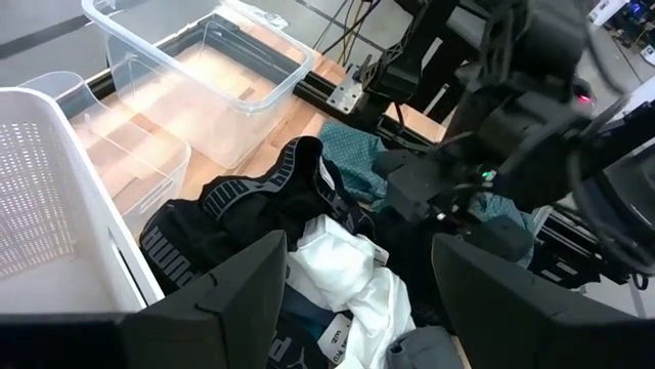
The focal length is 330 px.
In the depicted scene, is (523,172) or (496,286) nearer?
(496,286)

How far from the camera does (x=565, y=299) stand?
0.063 meters

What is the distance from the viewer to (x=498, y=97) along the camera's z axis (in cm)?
28.6

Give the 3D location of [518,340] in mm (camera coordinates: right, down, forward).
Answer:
(37, 30, 65)

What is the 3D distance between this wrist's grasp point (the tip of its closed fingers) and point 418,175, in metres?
0.231

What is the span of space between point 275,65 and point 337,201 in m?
0.334

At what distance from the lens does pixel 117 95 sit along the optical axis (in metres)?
0.506

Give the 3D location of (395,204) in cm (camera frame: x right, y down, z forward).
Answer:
(6.3, 1.6, 32.0)

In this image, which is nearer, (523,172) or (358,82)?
(523,172)

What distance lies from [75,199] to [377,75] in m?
0.468

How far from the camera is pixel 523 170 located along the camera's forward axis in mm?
248

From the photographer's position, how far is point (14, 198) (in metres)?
0.263

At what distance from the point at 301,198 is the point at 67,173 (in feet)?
0.805

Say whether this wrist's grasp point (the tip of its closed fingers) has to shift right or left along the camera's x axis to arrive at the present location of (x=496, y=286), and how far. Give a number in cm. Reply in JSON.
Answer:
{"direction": "right", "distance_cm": 2.6}

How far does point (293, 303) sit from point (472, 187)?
0.237 m

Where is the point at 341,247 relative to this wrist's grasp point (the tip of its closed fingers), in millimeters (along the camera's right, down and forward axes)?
(3, 52, 288)

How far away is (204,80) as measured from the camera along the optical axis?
1.274 ft

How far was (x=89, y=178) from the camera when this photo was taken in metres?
0.202

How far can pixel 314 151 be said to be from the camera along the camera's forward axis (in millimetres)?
462

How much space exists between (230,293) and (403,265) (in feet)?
1.408

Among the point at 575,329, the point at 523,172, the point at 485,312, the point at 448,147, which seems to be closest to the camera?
the point at 575,329

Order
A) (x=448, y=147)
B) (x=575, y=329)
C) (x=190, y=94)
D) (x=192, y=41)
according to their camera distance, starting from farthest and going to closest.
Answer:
1. (x=192, y=41)
2. (x=190, y=94)
3. (x=448, y=147)
4. (x=575, y=329)

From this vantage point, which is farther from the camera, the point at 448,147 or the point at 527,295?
the point at 448,147

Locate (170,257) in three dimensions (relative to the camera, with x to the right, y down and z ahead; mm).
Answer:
(-168, 73, 345)

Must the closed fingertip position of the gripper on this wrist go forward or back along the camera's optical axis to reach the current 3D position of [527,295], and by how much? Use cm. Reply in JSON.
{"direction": "back", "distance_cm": 4.5}

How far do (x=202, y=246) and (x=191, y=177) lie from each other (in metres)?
0.166

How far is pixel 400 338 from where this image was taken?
36.8 centimetres
